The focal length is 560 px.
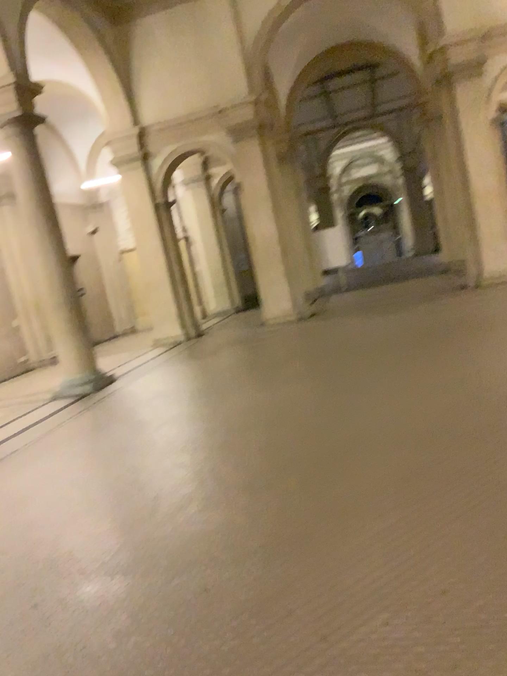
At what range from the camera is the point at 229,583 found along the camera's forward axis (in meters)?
2.64

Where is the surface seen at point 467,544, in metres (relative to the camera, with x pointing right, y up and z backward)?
(0.99, -0.98, -2.58)

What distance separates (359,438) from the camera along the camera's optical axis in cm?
421

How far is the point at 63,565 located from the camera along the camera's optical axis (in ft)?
10.5

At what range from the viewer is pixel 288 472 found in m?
3.85

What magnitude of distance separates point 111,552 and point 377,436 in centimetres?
205

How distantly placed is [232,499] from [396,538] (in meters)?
1.20

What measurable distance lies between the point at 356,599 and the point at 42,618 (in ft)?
4.95

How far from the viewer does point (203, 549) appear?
303 centimetres

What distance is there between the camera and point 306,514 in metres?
3.18

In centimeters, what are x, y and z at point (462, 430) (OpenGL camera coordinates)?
(147, -70, -394)

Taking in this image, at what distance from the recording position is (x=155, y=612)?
2.54m

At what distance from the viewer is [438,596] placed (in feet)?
7.36

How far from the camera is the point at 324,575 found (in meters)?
2.55

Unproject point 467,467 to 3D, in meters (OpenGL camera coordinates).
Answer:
(1.29, -0.82, -3.36)
